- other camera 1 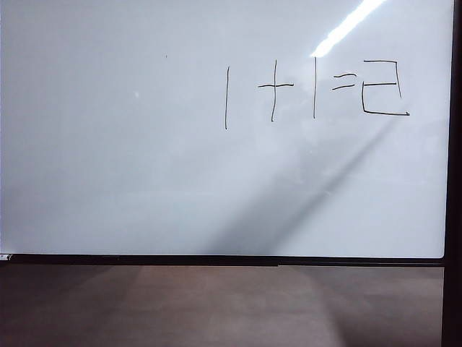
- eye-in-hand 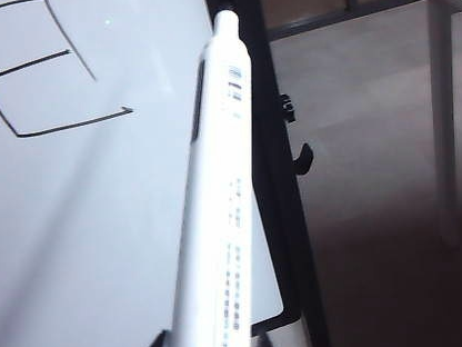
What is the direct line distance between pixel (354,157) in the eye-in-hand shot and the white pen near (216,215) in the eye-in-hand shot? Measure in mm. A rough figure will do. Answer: 1959
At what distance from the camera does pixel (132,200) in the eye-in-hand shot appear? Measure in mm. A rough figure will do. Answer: 424
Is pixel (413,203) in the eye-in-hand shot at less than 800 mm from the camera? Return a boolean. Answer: False
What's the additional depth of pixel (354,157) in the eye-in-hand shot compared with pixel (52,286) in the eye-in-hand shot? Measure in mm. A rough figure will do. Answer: 1548
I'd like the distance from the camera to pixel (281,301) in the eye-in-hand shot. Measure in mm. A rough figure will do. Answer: 522
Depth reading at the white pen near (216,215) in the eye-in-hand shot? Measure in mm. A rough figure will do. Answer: 105
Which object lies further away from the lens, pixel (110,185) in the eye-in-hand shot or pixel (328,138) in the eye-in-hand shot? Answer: pixel (328,138) in the eye-in-hand shot
